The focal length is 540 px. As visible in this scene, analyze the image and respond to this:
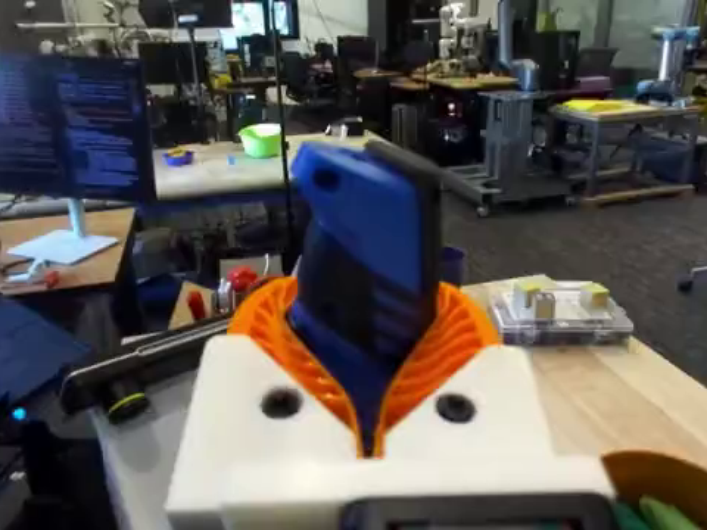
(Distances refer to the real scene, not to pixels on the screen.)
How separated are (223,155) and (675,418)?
6.296ft

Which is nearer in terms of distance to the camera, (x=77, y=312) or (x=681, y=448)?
(x=681, y=448)

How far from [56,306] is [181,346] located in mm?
947

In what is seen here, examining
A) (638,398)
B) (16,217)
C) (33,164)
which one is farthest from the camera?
(16,217)

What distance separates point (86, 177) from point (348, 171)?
1.338m

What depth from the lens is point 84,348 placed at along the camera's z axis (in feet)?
2.767

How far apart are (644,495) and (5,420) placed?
29.72 inches

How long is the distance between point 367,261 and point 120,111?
1275 mm

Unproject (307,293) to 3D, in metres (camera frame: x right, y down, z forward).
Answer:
(-0.015, 0.009, 0.171)

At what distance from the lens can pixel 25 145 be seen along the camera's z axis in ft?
4.238

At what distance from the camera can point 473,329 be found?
0.535 ft

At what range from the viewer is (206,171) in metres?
1.966

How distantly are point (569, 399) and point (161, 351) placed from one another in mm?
573

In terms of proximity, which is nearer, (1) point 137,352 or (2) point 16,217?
(1) point 137,352

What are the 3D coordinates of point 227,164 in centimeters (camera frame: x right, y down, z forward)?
(-48.4, -38.9, 206.3)

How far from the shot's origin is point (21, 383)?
2.464ft

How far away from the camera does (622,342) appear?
0.840 m

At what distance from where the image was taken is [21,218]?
1.629m

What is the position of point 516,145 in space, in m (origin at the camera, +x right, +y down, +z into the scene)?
(1.231, -0.911, 4.074)

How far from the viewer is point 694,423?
2.181 ft

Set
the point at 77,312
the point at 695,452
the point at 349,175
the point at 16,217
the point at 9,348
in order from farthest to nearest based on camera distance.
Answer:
the point at 16,217, the point at 77,312, the point at 9,348, the point at 695,452, the point at 349,175

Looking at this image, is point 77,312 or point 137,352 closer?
point 137,352

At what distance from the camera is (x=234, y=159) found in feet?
7.044
